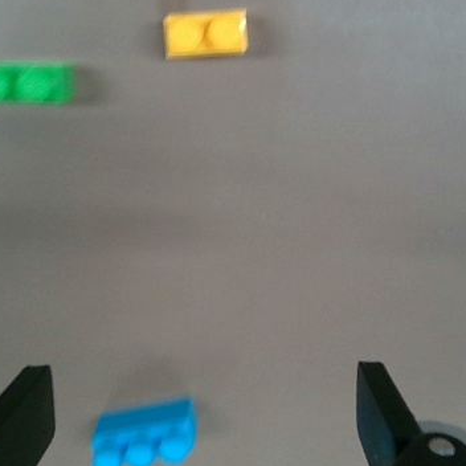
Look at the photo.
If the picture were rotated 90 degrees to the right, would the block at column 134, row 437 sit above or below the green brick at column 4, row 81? below
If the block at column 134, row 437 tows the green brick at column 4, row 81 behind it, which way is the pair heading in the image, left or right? right
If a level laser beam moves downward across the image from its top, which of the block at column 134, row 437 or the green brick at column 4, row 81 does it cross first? the green brick
